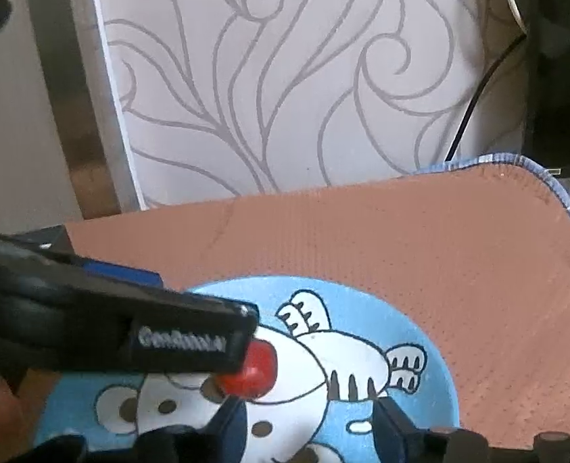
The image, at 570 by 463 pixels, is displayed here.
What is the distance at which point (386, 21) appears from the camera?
51.2 cm

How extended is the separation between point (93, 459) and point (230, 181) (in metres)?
0.540

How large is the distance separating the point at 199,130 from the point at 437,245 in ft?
1.057

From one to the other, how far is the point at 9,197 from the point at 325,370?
1.590 ft

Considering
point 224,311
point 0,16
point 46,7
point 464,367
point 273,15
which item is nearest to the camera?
point 0,16

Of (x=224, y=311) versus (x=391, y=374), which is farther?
(x=391, y=374)

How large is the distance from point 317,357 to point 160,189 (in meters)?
0.400

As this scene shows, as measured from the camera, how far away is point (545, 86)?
455 millimetres

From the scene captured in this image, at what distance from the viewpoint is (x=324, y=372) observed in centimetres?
26.8

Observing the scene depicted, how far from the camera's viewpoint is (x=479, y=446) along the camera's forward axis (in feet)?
0.272

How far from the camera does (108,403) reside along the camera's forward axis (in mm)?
255

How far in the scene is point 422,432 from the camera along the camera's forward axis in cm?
9.7

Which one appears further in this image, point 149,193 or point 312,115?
point 149,193

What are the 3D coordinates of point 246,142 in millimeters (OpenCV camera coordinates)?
(-45, -105, 585)

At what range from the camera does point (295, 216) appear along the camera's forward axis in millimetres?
449

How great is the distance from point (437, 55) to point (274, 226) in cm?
28.1

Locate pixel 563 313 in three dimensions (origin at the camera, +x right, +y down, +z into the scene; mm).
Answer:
(182, 50, 290)

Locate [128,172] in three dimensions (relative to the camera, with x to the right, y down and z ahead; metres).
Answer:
(-0.191, -0.074, 0.591)

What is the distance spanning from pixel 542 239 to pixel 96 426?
36.2cm

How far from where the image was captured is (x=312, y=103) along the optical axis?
0.560 m

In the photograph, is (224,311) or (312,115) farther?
(312,115)

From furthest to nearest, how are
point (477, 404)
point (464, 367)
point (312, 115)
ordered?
point (312, 115) → point (464, 367) → point (477, 404)

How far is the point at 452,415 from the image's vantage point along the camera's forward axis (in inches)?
7.68
